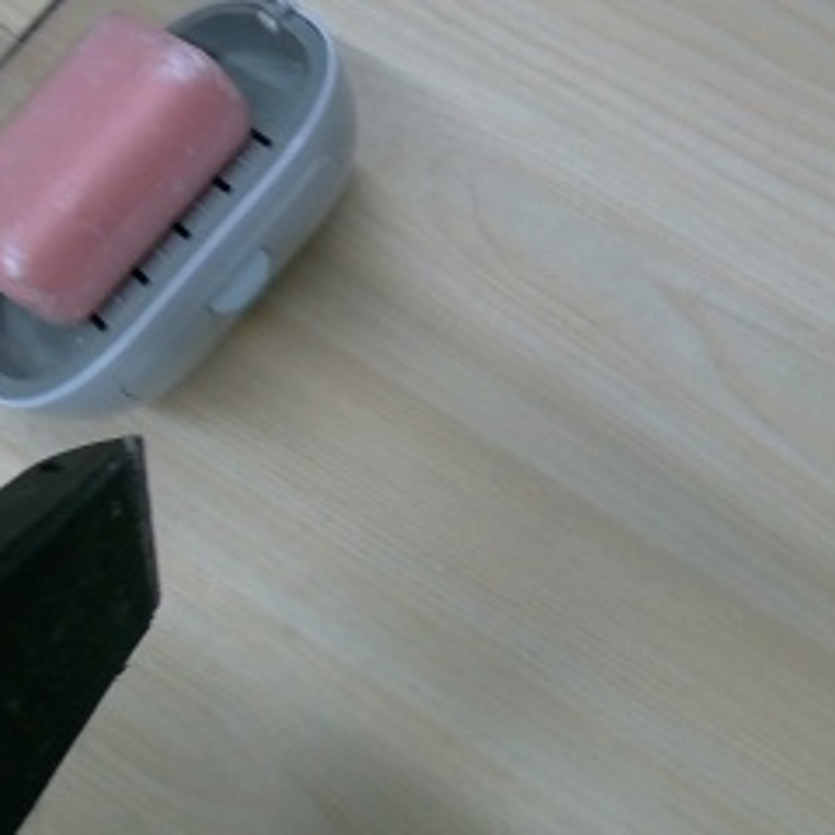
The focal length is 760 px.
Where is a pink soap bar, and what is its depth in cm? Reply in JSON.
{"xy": [123, 133], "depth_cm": 18.7}
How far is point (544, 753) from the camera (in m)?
0.227
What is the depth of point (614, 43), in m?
0.247
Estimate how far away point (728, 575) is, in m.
0.230
